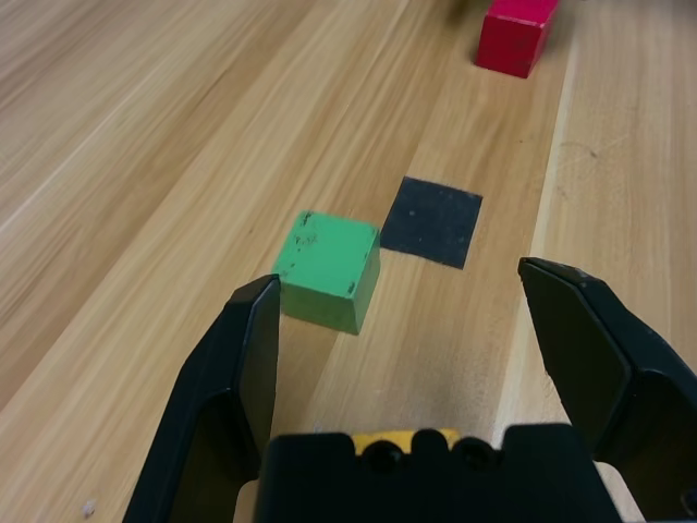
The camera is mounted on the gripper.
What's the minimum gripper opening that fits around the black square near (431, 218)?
4.8cm

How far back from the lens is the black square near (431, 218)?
24.9cm

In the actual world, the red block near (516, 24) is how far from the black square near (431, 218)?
15.3cm

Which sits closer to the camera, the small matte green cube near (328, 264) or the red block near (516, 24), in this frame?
the small matte green cube

